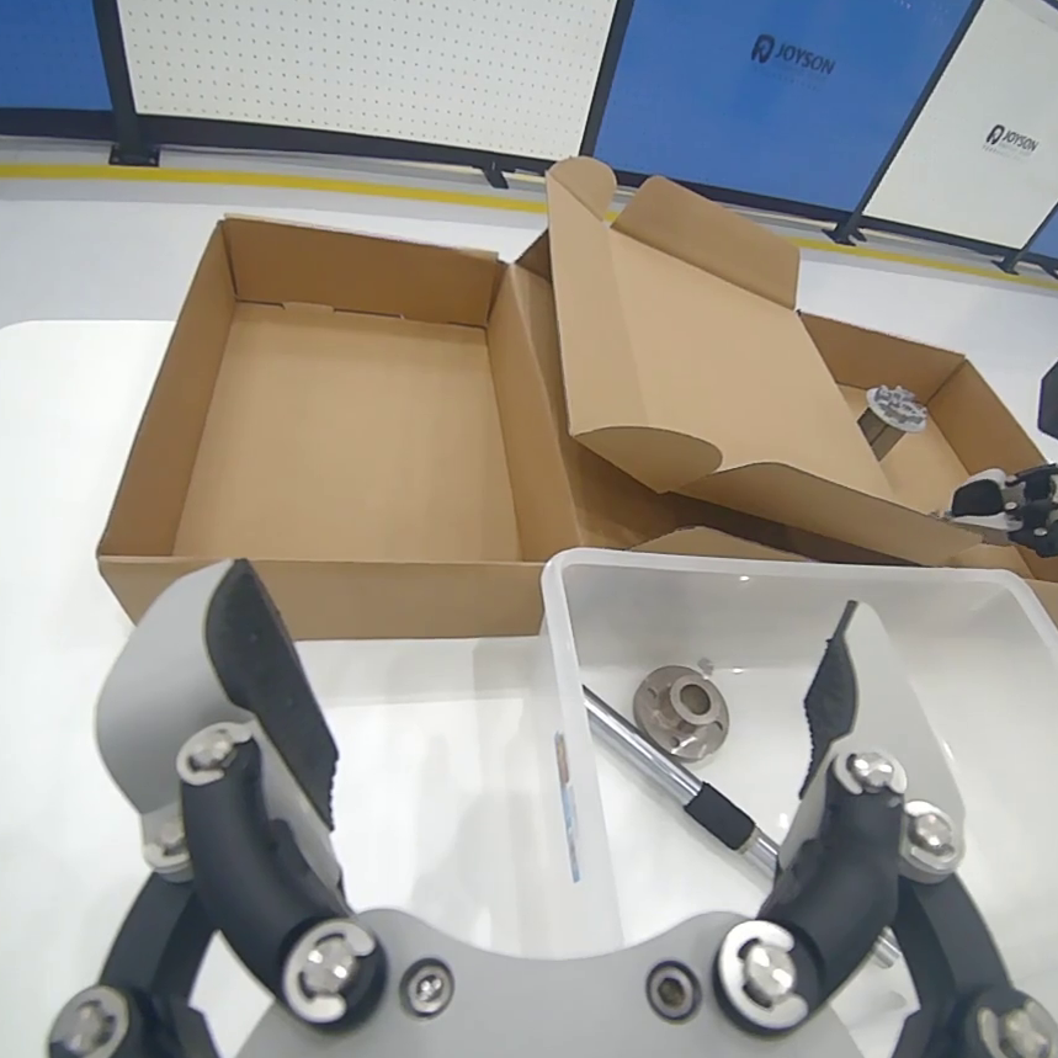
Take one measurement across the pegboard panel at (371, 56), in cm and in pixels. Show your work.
Real span ≈ 135.9 cm
Endpoints: (125, 56), (602, 56)
Span in pixels = 602 − 125 = 477 px
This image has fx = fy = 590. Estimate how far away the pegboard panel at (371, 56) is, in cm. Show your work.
Depth = focal length × real span / span in pixels = 590 × 135.9 / 477 = 168.1 cm
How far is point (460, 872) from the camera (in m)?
0.286
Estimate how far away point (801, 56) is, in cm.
184.6
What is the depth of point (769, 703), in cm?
38.2
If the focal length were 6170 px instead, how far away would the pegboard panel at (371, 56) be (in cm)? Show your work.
Depth = focal length × real span / span in pixels = 6170 × 135.9 / 477 = 1757.9 cm
